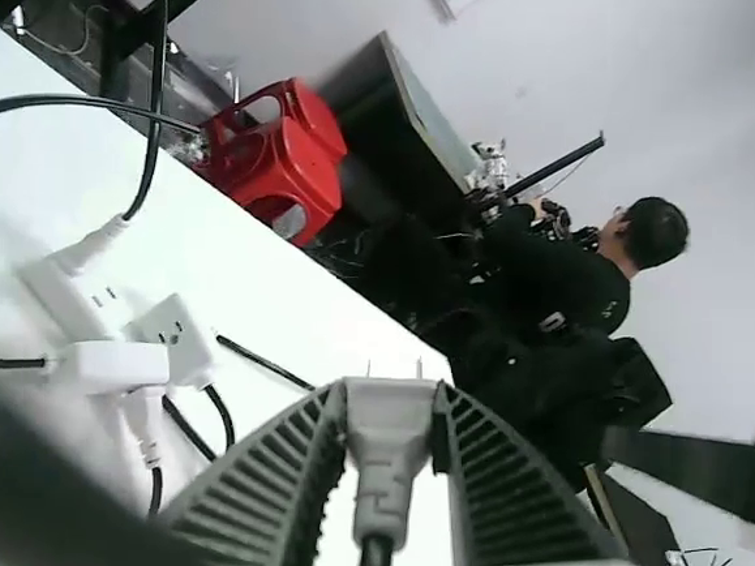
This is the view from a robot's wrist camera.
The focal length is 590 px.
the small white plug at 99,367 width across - 25mm.
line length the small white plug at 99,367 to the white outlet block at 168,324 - 45mm.
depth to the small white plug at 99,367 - 276mm.
